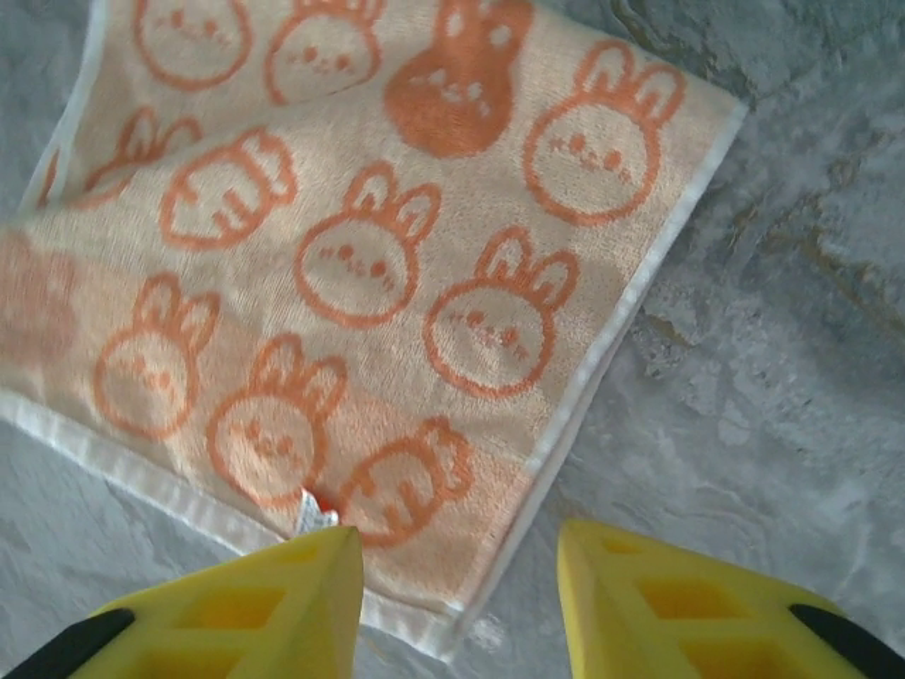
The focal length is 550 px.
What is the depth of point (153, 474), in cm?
23.0
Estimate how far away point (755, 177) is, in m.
0.21
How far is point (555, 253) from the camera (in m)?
0.21
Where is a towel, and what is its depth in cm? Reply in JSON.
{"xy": [334, 248], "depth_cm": 22.4}
